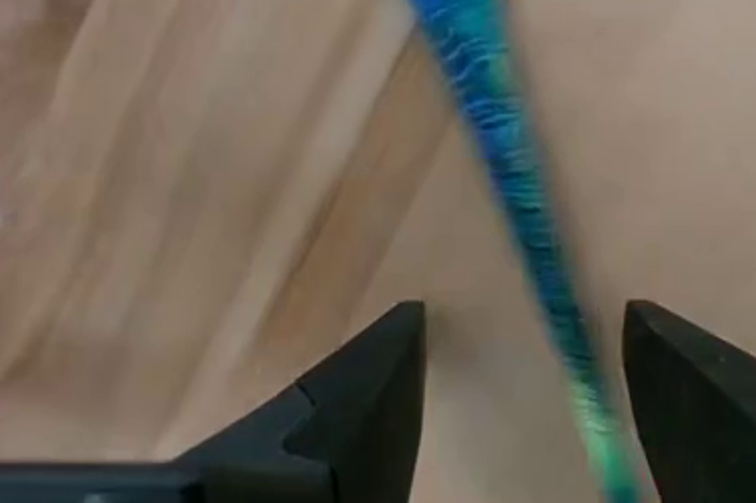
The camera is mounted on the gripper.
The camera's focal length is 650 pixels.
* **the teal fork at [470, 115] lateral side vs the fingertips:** left
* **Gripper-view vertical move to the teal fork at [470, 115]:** up
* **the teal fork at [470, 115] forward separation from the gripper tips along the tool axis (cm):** 1.3
